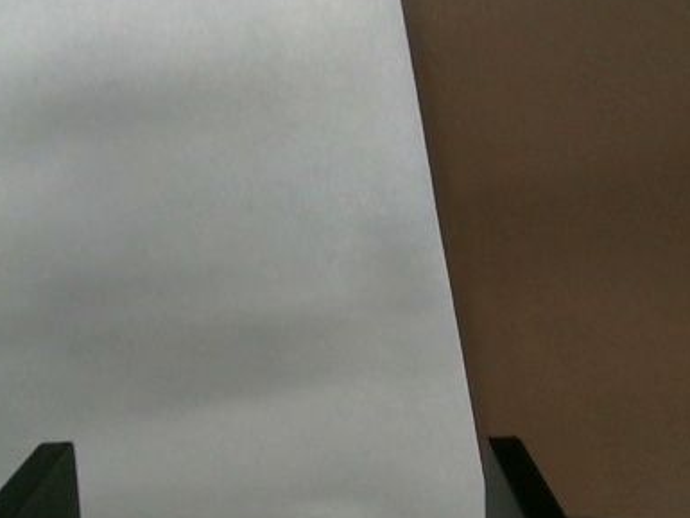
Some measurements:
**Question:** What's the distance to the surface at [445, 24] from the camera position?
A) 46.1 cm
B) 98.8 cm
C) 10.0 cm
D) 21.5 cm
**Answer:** D

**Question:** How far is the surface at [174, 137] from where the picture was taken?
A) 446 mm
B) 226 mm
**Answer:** B

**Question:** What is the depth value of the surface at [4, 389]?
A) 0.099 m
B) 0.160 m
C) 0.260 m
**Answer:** C

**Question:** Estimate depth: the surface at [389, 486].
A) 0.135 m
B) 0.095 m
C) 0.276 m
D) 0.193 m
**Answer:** C

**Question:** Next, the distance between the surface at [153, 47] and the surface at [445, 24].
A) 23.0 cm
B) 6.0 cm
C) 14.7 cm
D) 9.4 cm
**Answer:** D

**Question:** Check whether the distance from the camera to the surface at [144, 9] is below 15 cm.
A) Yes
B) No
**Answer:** B

